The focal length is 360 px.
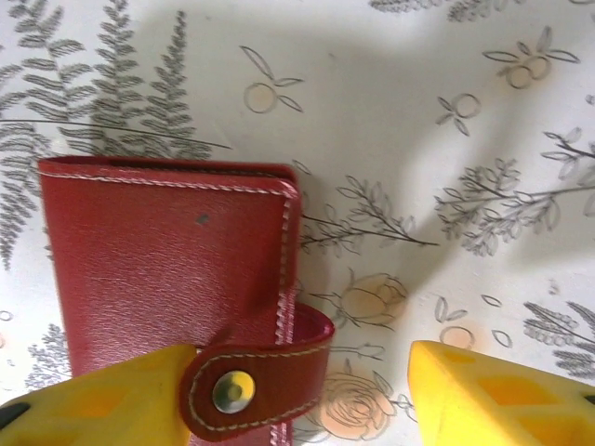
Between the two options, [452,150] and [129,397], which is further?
[452,150]

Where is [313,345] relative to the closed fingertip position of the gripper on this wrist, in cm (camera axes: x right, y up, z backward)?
(0.2, 0.5, 0.4)

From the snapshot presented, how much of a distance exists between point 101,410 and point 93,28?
0.325 ft

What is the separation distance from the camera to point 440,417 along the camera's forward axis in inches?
2.97

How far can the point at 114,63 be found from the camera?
0.10 metres

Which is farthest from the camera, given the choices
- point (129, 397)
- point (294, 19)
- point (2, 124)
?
point (2, 124)

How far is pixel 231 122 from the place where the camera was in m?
0.10

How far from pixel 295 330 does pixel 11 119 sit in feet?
0.37

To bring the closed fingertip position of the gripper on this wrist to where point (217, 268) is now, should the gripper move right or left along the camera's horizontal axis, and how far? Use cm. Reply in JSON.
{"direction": "left", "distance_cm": 2.2}

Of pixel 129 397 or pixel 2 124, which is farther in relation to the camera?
pixel 2 124

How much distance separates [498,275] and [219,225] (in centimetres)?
7.5

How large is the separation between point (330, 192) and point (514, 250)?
0.05 meters

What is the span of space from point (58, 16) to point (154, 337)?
0.10m

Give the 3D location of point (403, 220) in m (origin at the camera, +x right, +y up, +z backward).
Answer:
(0.028, 0.001, -0.098)

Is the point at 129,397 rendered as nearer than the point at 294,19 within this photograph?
Yes

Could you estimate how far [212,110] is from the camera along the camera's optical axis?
3.97 inches

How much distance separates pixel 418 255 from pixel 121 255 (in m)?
0.08

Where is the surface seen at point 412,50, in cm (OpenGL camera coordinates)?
(2.7, 4.2, -8.7)

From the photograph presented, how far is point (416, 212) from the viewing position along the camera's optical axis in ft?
0.32

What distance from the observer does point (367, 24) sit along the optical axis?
0.287 ft

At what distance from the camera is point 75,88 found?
0.353 ft

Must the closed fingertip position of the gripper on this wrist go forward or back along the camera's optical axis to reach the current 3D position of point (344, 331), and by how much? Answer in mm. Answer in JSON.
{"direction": "forward", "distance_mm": 18}

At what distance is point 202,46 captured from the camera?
0.10 m

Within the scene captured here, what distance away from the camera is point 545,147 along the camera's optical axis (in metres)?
0.09

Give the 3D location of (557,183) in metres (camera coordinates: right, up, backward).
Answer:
(0.063, 0.010, -0.088)

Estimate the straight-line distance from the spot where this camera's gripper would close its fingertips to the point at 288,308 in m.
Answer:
0.01

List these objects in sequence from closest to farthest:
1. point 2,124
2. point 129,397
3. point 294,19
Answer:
point 129,397 < point 294,19 < point 2,124
